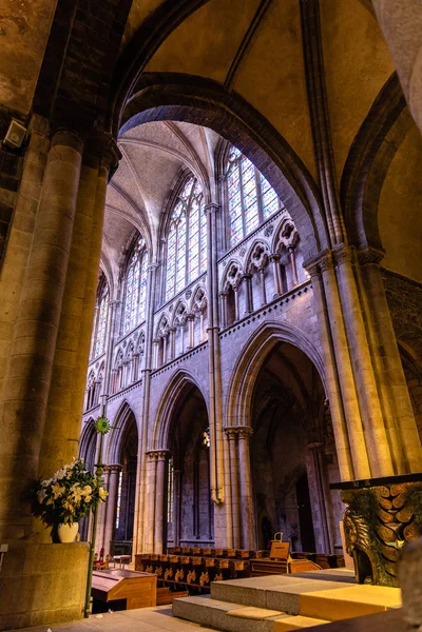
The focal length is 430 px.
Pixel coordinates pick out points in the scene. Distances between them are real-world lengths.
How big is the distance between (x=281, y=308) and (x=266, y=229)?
296 centimetres

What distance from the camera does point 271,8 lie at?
984 cm

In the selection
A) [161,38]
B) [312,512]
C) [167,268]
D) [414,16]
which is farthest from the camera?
[167,268]

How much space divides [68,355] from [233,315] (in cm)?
990

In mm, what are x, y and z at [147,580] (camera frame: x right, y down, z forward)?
(-945, 3928, 6340)

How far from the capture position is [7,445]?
3871 millimetres

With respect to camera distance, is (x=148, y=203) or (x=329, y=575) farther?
(x=148, y=203)

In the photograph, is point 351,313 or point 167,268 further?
point 167,268

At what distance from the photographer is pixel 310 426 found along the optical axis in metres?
15.5

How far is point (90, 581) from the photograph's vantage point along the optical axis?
412 cm

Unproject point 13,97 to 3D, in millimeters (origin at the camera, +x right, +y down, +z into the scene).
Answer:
(-2757, -3051, 5969)

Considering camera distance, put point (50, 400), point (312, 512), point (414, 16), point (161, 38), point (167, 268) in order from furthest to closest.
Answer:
point (167, 268) → point (312, 512) → point (161, 38) → point (50, 400) → point (414, 16)

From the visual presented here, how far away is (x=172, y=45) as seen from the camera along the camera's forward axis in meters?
8.77

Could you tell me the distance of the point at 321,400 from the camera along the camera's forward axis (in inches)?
609

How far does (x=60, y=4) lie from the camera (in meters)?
6.08

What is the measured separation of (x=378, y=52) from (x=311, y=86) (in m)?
1.59

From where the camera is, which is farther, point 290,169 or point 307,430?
point 307,430

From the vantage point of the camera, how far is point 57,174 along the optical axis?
17.3 ft

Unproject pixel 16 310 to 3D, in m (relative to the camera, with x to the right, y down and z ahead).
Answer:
(-2.13, -0.06, 4.70)

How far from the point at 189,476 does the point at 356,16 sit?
61.3 feet

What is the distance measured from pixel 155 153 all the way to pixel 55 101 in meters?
13.7

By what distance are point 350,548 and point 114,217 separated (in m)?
21.0

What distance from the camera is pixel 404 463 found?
767cm
